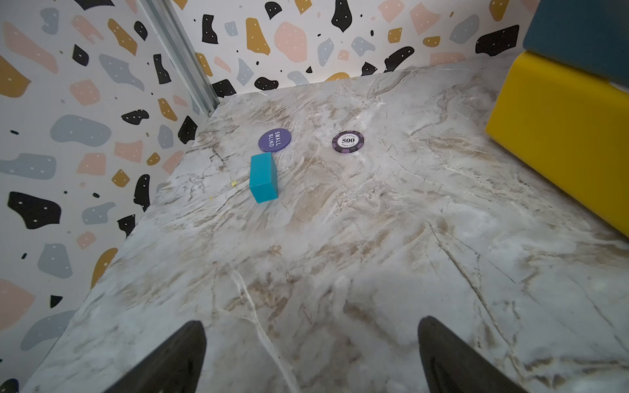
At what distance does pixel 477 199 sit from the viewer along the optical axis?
0.642 ft

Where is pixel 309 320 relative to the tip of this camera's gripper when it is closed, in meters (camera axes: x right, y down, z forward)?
(-0.001, 0.031, 0.069)

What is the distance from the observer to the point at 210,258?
21.6 centimetres

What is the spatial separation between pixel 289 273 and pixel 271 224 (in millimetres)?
56

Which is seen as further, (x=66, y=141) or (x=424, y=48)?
(x=424, y=48)

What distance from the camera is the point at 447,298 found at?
0.507 ft

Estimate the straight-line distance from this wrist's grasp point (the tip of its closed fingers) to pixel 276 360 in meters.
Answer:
0.08

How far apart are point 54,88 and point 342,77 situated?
0.40 metres

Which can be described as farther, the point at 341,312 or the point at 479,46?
the point at 479,46

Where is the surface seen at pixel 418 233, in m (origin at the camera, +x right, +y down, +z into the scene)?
(0.092, 0.023, 0.188)

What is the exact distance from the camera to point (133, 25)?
33.0cm

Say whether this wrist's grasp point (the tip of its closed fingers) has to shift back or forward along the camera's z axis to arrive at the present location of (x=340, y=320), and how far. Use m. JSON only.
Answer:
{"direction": "forward", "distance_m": 0.065}

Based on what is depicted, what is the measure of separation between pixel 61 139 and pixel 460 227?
1.406ft

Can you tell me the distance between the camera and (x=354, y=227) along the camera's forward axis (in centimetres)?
20.4

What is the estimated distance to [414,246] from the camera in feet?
0.60

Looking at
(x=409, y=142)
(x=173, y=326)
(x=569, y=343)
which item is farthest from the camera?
(x=409, y=142)

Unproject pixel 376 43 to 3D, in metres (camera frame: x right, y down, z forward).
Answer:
(0.112, -0.256, 0.372)

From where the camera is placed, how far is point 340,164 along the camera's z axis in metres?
0.26

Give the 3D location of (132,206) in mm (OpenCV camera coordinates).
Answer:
(-267, 3, 328)

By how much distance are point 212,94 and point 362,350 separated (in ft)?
1.63

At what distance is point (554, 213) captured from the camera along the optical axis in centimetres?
17.5

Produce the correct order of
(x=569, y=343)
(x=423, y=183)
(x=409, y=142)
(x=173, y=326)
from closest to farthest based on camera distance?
1. (x=569, y=343)
2. (x=173, y=326)
3. (x=423, y=183)
4. (x=409, y=142)

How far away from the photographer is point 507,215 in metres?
0.18

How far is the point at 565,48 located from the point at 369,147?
16.0 cm

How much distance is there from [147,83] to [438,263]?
1.509ft

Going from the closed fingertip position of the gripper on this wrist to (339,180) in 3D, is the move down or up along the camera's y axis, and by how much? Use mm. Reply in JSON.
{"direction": "up", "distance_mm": 75}

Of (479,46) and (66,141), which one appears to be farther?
(479,46)
